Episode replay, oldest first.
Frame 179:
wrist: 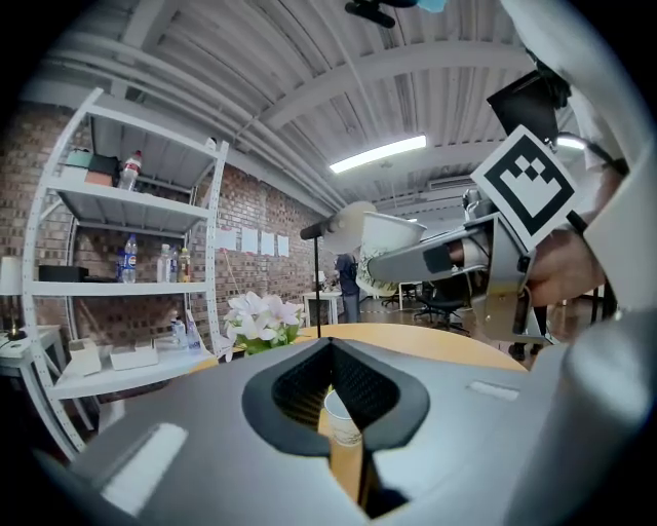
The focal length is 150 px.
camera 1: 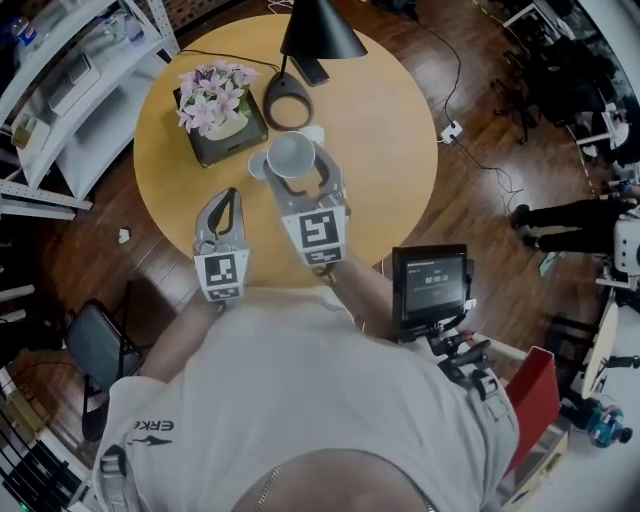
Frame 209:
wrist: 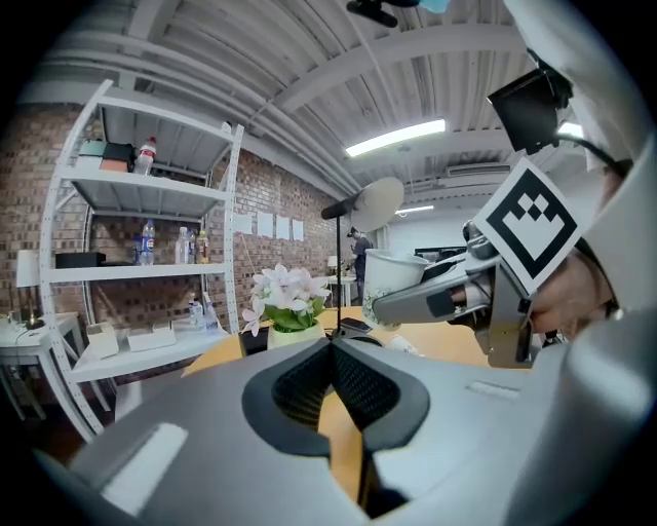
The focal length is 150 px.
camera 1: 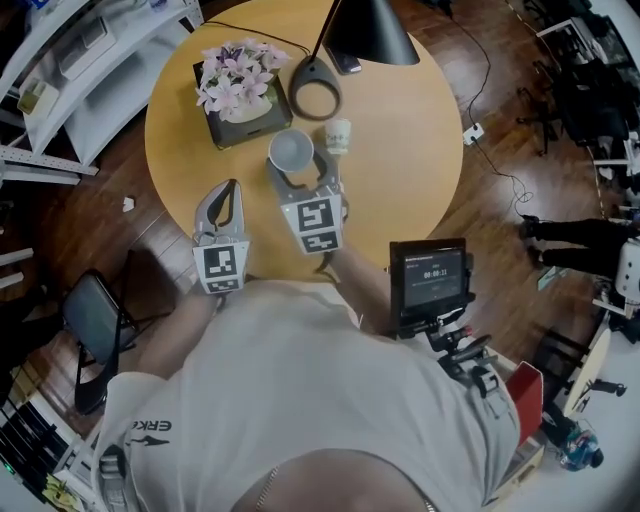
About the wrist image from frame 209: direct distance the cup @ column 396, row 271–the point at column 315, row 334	0.7 feet
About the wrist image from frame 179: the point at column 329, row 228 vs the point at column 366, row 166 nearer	the point at column 329, row 228
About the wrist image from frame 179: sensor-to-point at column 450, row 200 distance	10.5 feet
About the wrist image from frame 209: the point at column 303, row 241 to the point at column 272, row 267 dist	2.2 feet
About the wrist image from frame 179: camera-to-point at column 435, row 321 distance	7.8 feet
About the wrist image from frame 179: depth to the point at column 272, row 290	6.1 feet
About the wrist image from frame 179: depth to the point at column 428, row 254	0.3 feet
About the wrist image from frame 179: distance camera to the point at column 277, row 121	4.1 feet
